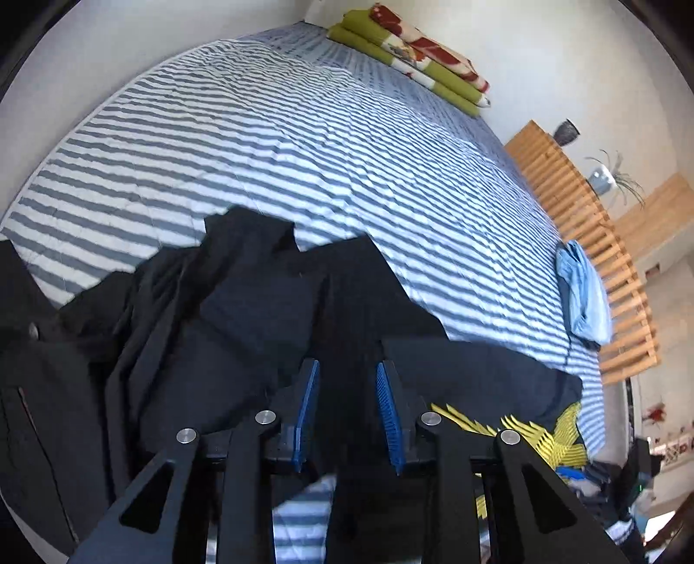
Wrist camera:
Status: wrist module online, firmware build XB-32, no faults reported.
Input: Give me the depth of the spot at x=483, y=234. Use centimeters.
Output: 45.1 cm.
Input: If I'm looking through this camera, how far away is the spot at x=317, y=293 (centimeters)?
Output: 18.2 cm.
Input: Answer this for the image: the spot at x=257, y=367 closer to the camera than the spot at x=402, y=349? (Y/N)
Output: Y.
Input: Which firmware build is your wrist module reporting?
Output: My wrist module is reporting firmware build XB-32.
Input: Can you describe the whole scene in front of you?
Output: I see a bed with a blue and white striped sheet and dark, crumpled fabric spread across the near part of it. Folded green and red patterned fabrics are stacked at the far end, and a folded light blue cloth sits by a slatted wooden panel on the right. Some fabric with yellow stripes is also visible near the lower right.
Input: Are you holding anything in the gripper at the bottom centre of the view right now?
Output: No, the gripper is open and nothing is held between its fingers.
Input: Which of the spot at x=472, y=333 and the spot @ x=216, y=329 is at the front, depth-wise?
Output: The spot @ x=216, y=329.
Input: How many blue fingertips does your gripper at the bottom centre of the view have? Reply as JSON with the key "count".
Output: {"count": 2}
